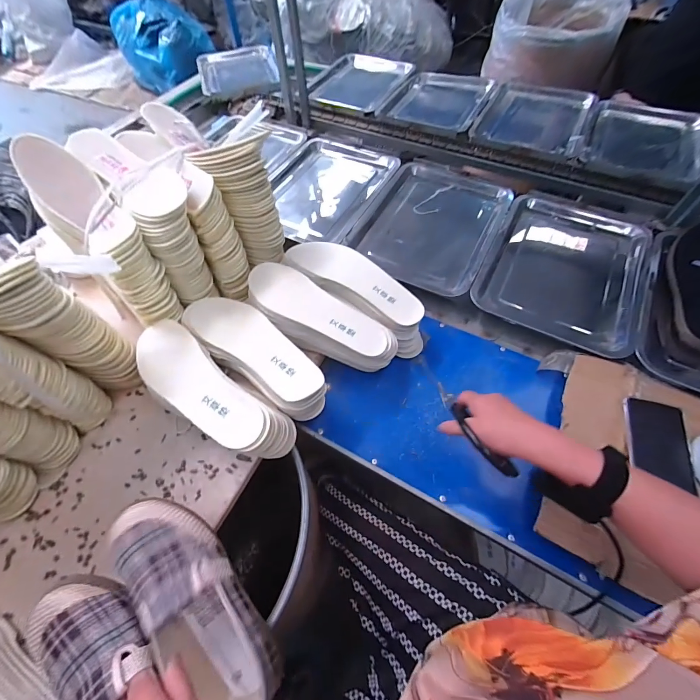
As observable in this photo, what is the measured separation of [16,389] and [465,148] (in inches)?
40.53

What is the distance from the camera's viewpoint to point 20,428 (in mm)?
411

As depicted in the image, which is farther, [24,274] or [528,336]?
[528,336]

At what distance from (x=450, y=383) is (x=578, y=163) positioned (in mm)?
674

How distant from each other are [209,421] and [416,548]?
0.331 m

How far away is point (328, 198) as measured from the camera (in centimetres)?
81.9

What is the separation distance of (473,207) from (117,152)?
688 millimetres

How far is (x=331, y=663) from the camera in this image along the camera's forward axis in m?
0.771

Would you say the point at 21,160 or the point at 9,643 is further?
the point at 21,160

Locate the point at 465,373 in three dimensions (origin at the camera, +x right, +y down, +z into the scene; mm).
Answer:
(200, 41, 595)

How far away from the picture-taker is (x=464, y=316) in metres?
0.654

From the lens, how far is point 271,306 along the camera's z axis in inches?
21.32

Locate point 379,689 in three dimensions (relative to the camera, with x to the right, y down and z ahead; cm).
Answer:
(3.6, 41.4, 41.9)

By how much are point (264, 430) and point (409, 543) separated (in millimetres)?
263

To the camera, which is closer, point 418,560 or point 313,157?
point 418,560

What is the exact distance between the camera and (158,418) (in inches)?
20.62

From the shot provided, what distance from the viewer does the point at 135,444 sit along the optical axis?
504 millimetres

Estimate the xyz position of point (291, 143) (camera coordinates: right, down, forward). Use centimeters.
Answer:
(-15.6, -55.1, 91.6)

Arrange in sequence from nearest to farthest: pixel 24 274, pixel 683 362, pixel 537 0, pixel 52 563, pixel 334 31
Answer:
1. pixel 24 274
2. pixel 52 563
3. pixel 683 362
4. pixel 537 0
5. pixel 334 31

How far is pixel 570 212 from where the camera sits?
0.751 metres

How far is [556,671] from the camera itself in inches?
8.72

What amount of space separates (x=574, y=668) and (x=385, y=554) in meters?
0.290

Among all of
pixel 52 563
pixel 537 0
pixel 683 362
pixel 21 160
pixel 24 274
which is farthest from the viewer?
pixel 537 0
